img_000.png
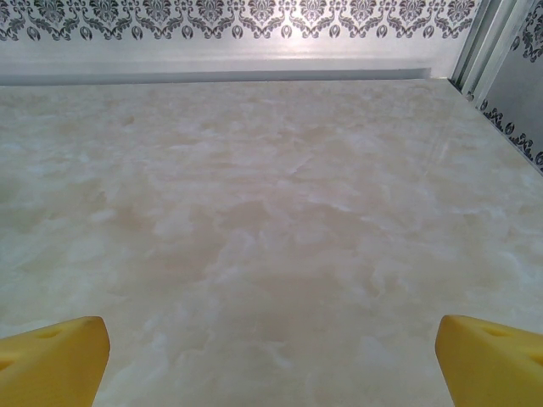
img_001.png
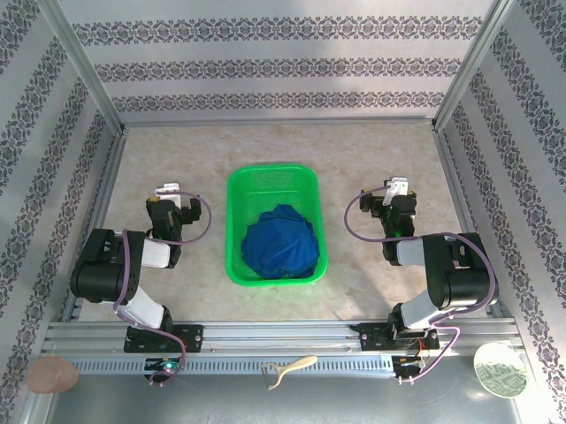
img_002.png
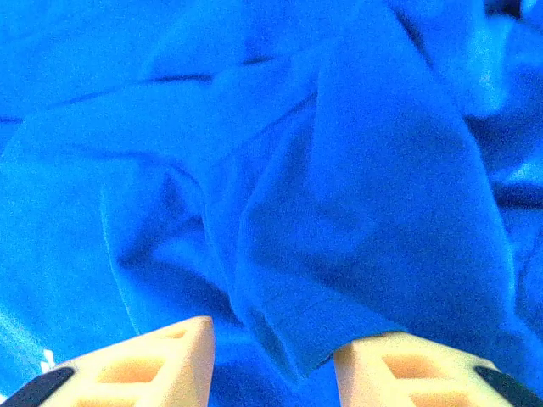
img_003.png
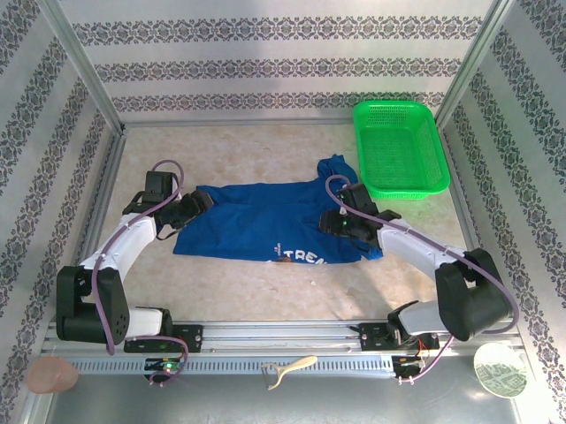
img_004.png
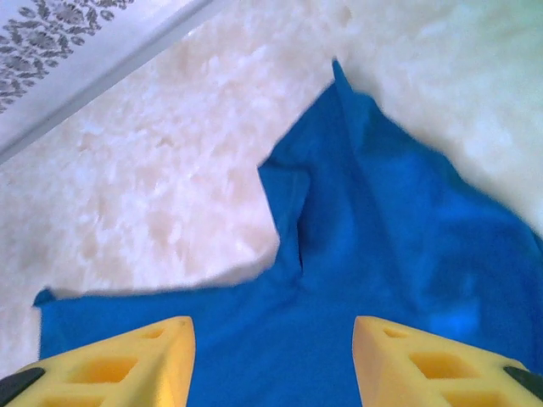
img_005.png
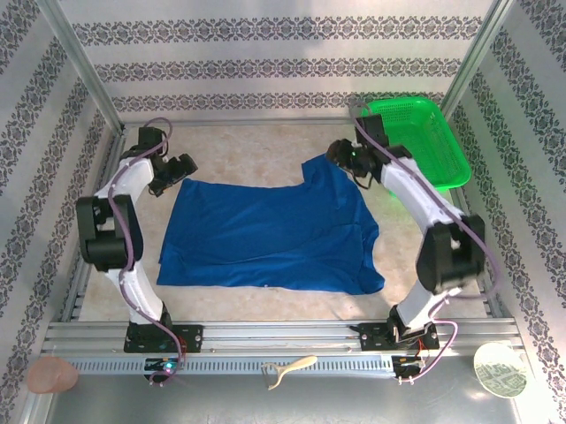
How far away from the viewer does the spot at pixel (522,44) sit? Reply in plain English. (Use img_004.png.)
Roughly 218 millimeters from the viewpoint.

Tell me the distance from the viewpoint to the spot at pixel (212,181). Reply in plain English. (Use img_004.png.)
The depth is 338 millimeters.

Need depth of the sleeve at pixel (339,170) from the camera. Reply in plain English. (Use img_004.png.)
About 261 millimeters.

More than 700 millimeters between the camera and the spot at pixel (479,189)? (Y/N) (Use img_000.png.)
N

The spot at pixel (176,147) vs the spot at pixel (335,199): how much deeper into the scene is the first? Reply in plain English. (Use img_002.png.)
Roughly 43 millimeters farther from the camera.

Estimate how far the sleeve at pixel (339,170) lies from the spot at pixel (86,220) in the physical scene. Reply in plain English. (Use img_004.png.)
Around 352 millimeters, point to point.

